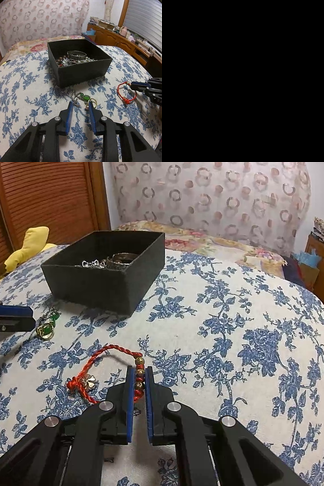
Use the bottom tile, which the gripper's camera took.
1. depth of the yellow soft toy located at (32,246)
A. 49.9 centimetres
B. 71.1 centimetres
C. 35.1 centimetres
A
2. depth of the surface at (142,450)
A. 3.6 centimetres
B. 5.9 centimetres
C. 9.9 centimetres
C
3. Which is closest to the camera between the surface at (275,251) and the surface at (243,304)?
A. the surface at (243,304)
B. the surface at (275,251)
A
